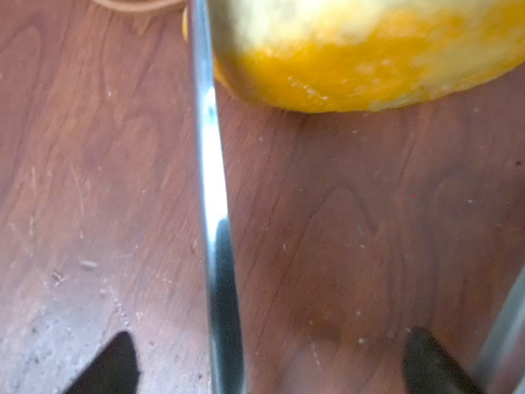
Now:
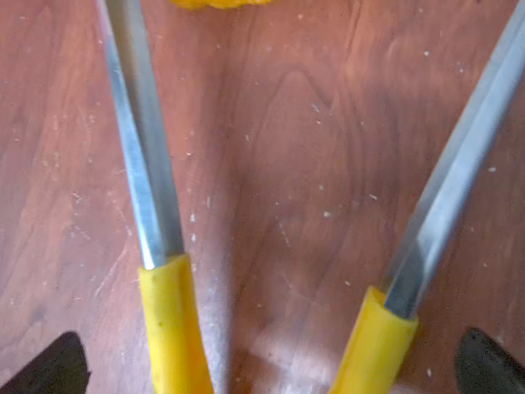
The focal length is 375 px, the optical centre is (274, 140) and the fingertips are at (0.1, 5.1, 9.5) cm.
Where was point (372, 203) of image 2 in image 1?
[406, 336]
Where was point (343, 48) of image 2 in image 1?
[395, 176]
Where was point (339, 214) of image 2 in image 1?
[374, 342]
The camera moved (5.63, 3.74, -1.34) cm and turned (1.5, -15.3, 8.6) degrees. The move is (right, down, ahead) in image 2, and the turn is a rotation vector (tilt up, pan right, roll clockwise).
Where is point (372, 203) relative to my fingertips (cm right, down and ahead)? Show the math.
Match in image 1: (406, 336)
Lens distortion: small
Corrected for the turn = (406, 336) rotated by (-1.5, 15.3, -8.6) degrees = (573, 347)
Parallax in x = 573 - 372 = 201 px
Pixels from centre = 573 - 274 = 299 px
Depth = (focal length * move right - pixels from centre * move ahead) / parallax = (375 * 5.63 - 299 * (-1.34)) / 201 = (2111.25 - (-400.66)) / 201 = 2511.91 / 201 = 12.5 cm
Right of the camera = (x - centre x) * depth / focal length = (372 - 274) * 12.5 / 375 = 3.3 cm
Down from the camera = (y - centre y) * depth / focal length = (203 - 140) * 12.5 / 375 = 2.1 cm
From the fingertips = (right, down, depth) - fingertips = (3.3, 2.1, 12.5) - (0.1, 5.1, 9.5) = (3.2, -3.0, 3.0) cm
Between the fingers? no
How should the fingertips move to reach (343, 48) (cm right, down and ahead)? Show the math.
Match in image 1: (395, 176)
Lens distortion: small
Corrected for the turn = (395, 176) rotated by (-1.5, 15.3, -8.6) degrees = (525, 162)
Parallax in x = 525 - 343 = 182 px
Pixels from centre = 525 - 274 = 251 px
Depth = (focal length * move right - pixels from centre * move ahead) / parallax = (375 * 5.63 - 251 * (-1.34)) / 182 = (2111.25 - (-336.34)) / 182 = 2447.59 / 182 = 13.4 cm
Right of the camera ~ 2.5 cm
Down from the camera ~ -3.1 cm
From the fingertips = (right, down, depth) - fingertips = (2.5, -3.1, 13.4) - (0.1, 5.1, 9.5) = (2.4, -8.2, 3.9) cm
Between the fingers? no
